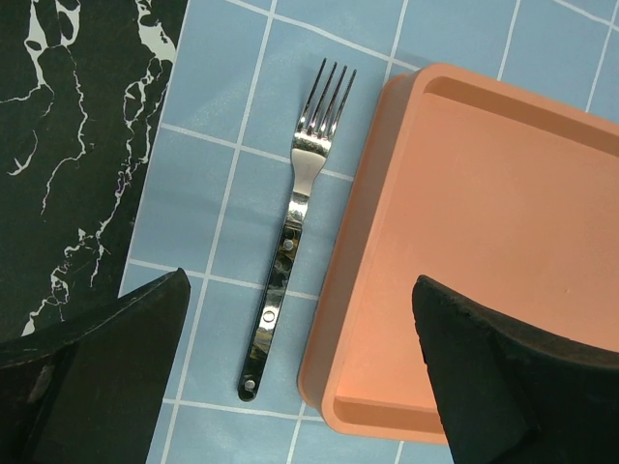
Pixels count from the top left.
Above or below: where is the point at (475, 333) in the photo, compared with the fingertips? Below.
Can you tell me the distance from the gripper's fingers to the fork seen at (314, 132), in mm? Roughly 120 mm.
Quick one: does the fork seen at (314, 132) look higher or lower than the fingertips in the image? Higher.
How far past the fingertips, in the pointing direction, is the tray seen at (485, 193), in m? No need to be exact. Roughly 0.10 m.
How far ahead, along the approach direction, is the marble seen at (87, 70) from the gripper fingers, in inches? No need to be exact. Roughly 5 in.
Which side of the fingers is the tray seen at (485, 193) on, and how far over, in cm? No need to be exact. 12 cm right.
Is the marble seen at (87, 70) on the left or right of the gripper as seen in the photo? Left.
